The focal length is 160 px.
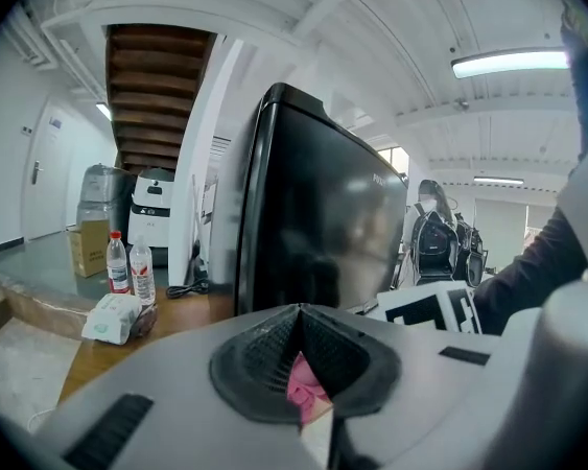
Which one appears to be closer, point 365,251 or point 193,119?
point 365,251

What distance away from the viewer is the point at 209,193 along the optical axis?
4.592 ft

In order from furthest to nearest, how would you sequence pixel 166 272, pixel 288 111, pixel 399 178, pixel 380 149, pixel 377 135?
pixel 380 149 > pixel 377 135 > pixel 166 272 > pixel 399 178 > pixel 288 111

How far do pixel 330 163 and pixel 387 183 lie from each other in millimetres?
178

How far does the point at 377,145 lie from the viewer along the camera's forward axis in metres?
5.796

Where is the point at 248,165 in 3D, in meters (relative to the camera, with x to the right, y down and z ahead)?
(-0.052, -0.078, 0.164)

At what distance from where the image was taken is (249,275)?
0.528 ft

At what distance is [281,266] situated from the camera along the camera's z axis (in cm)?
17.8

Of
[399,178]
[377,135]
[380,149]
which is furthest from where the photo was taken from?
[380,149]

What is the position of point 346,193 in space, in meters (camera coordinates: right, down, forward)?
(0.076, -0.060, 0.217)

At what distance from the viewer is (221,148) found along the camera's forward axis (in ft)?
18.799

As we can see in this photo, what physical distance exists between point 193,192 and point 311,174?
139.5cm

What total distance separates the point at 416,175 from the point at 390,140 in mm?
1911

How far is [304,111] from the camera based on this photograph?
0.509ft

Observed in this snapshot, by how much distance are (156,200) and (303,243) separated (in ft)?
6.311

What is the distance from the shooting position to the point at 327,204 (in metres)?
0.201

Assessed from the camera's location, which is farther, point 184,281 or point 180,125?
point 180,125

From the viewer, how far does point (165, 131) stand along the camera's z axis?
1647 mm

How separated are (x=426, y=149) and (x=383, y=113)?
173.2 centimetres

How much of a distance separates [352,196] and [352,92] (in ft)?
6.848

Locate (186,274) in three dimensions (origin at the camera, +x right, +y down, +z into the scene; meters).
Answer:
(-0.958, 0.358, 1.241)

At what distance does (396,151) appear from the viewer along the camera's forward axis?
5282mm

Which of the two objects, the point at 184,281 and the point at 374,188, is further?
the point at 184,281
